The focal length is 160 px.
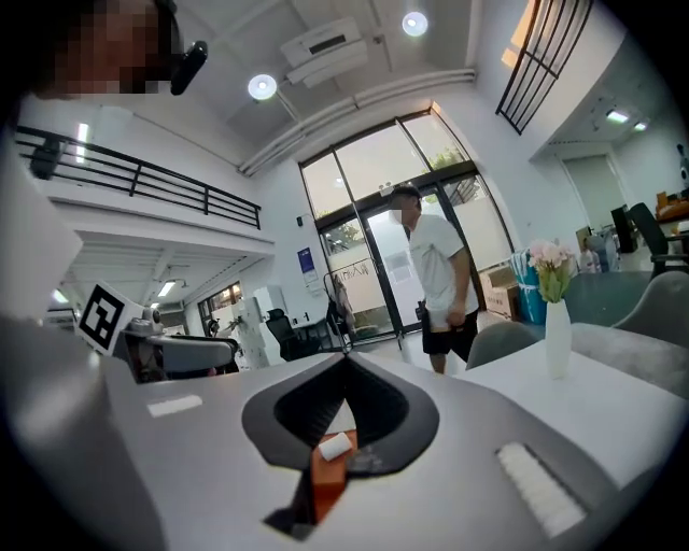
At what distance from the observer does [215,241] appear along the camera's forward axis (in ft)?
6.801

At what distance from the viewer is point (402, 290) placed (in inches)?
109.54

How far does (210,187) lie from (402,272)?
3.799m

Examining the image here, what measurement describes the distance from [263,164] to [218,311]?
4430 millimetres

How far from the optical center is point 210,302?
4420 millimetres

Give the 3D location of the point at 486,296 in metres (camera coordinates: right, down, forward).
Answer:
(2.235, 0.390, 2.158)

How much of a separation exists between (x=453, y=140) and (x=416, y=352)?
12.966 feet

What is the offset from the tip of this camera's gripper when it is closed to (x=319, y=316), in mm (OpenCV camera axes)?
(-527, 778, 2843)

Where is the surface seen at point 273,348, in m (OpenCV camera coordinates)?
(-1.388, 1.425, 2.748)

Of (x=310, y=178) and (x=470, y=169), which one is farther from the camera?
(x=310, y=178)

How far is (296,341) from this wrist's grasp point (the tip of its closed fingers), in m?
2.647

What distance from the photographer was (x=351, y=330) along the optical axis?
298.2cm

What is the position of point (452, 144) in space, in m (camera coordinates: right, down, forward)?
(2.100, -2.565, 2.425)

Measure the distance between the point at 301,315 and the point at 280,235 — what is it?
1.742 m

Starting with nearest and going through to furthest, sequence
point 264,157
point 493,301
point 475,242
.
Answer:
1. point 493,301
2. point 475,242
3. point 264,157

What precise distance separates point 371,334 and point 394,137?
4.050 meters

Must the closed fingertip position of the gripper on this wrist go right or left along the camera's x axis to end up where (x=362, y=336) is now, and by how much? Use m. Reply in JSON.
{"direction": "right", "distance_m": 0.280}

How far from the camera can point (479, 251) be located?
7.707ft

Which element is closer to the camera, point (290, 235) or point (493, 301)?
point (493, 301)

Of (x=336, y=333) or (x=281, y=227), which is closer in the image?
(x=336, y=333)

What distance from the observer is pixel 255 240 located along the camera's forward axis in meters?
2.881

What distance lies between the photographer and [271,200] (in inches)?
133.02

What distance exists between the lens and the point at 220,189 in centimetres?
242.6

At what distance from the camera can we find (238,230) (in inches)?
96.80

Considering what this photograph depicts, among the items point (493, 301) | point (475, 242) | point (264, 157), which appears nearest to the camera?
point (493, 301)

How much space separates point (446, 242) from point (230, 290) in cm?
501.8

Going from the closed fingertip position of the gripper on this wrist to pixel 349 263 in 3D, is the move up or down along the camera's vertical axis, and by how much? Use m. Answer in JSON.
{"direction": "up", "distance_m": 0.230}
